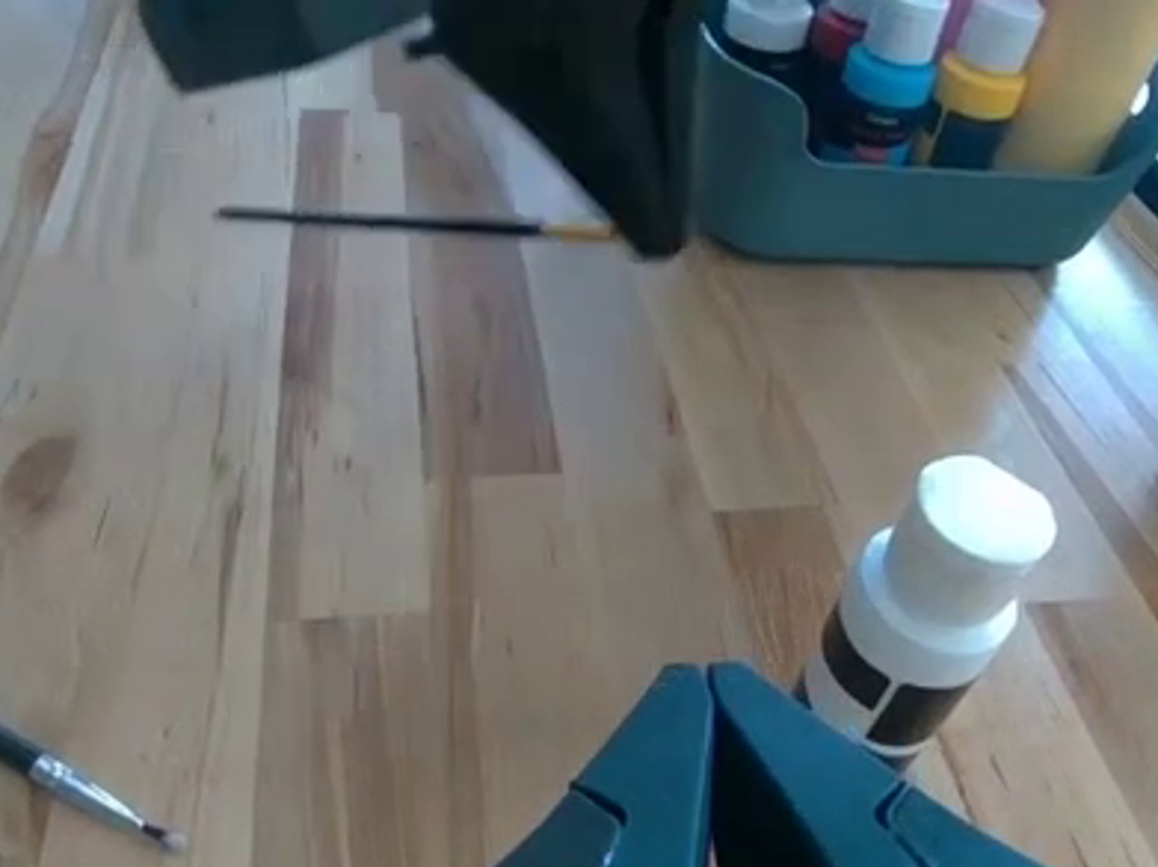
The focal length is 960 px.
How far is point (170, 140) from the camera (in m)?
0.398
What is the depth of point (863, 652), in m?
0.200
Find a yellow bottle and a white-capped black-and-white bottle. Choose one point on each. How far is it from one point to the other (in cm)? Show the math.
Yellow bottle: at (1100, 42), depth ~ 35.2 cm
White-capped black-and-white bottle: at (922, 619), depth ~ 18.8 cm
Gap in the image plane ~ 23.0 cm
Depth gap = 35.2 - 18.8 = 16.4 cm
Straight-line distance = sqrt(gap in the image plane**2 + depth gap**2) = sqrt(23.0**2 + 16.4**2) = 28.2 cm
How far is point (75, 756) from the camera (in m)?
0.225
